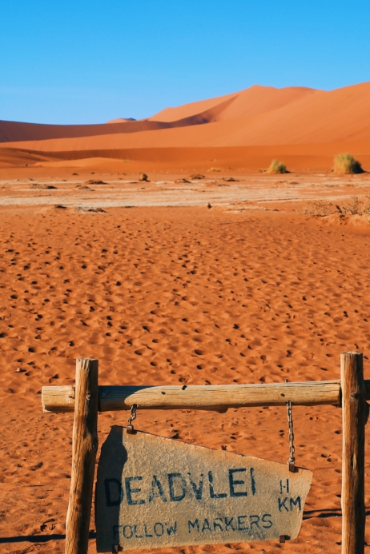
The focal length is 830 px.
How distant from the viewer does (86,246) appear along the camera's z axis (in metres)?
14.7

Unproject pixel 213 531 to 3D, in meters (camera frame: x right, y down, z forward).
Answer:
(0.12, 1.06, 3.44)

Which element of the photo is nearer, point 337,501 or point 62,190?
point 337,501

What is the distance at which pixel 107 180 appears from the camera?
1489 inches

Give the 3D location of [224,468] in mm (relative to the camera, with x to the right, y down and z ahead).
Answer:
(164, 794, 3413)

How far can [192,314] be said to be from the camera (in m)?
11.5

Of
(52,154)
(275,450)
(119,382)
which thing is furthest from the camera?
(52,154)

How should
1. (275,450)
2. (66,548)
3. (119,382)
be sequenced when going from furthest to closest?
(119,382) → (275,450) → (66,548)

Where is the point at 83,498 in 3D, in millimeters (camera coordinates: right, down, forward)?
(-415, 908, 3367)

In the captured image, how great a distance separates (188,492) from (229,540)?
29 centimetres

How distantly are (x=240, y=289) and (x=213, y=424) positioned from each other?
4.79m

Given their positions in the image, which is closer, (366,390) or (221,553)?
(366,390)

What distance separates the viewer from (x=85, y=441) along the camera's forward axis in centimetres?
336

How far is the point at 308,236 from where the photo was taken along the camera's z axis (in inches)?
652

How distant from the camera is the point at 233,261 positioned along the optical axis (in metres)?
14.1

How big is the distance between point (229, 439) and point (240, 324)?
3832mm

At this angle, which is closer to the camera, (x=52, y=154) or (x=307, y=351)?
(x=307, y=351)

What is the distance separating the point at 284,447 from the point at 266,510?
3879 mm

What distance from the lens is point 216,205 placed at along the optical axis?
22.9m

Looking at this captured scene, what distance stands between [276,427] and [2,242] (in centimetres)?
842

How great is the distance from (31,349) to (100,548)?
7.02 m

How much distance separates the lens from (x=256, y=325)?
11.2 meters

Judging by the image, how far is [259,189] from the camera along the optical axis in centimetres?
3071
